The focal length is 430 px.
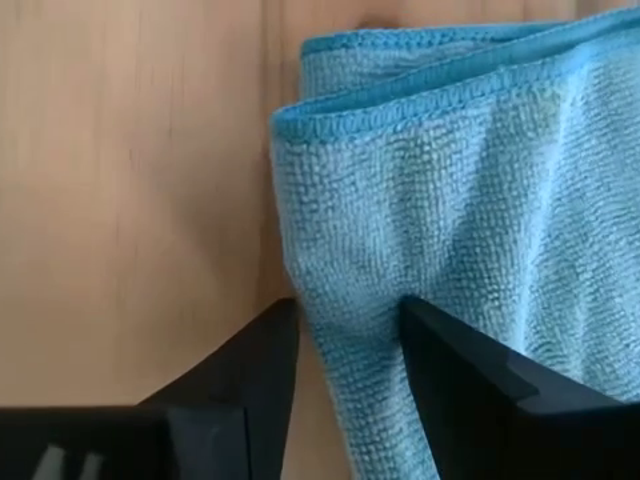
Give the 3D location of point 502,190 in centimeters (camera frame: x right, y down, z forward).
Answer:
(4.5, -1.2, 10.8)

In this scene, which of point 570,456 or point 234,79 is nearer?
point 570,456

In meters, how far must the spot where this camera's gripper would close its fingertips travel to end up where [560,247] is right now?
0.061

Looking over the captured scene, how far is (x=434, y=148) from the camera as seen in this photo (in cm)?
10.3

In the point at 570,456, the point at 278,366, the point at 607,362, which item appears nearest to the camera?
the point at 570,456

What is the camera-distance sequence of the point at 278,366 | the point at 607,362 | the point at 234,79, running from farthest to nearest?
the point at 607,362 → the point at 234,79 → the point at 278,366

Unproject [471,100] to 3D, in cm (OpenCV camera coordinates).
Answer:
(3.7, -3.4, 10.5)

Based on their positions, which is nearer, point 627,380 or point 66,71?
point 66,71

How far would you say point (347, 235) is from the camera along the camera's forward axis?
3.82 inches

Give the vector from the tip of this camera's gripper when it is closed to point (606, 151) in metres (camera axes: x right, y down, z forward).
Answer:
(0.073, -0.044, 0.013)

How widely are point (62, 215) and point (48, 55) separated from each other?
3.3 cm

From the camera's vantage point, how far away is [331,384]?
0.100 m

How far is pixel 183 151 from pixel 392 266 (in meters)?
0.054

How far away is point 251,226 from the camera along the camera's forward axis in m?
0.097

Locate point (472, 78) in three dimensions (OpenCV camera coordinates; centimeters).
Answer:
(3.7, -3.9, 10.5)

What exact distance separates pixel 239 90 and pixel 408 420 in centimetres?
8.6

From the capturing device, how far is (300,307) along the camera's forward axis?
0.100m

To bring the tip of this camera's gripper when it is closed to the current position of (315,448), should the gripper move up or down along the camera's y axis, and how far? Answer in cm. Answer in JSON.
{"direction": "down", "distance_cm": 3.1}

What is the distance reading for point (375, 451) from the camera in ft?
0.329

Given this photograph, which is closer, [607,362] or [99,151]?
[99,151]

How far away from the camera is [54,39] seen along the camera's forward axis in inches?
3.41

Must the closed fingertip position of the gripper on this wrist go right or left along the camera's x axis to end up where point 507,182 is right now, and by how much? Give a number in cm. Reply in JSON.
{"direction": "right", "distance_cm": 3.9}

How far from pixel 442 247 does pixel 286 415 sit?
2.10 inches

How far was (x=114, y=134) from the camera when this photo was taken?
90mm

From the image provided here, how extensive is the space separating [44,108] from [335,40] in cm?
6.4

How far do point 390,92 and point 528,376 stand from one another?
66mm

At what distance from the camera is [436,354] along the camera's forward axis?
3.25 inches
